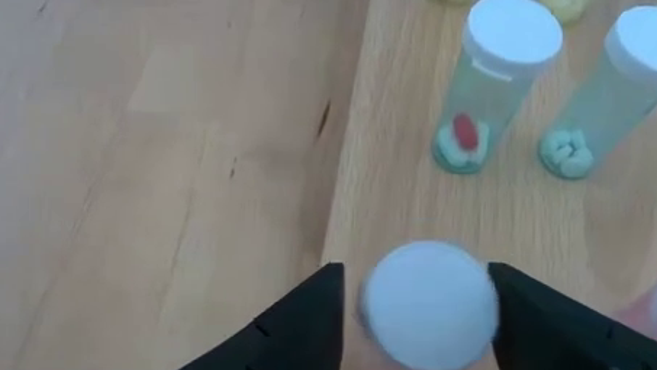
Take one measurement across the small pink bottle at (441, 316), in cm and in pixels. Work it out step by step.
Physical size ~ 2.7 cm
Edges: (360, 316), (496, 316)
Size in the image = 496 - 360 = 136 px
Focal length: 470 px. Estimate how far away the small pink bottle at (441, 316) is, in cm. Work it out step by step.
Distance = focal length * physical size / size in the image = 470 * 2.7 / 136 = 9.3 cm
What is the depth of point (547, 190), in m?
0.179
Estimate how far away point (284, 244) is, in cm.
21.0
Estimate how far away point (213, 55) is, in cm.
25.4
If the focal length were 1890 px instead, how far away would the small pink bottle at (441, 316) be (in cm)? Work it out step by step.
Distance = focal length * physical size / size in the image = 1890 * 2.7 / 136 = 37.5 cm
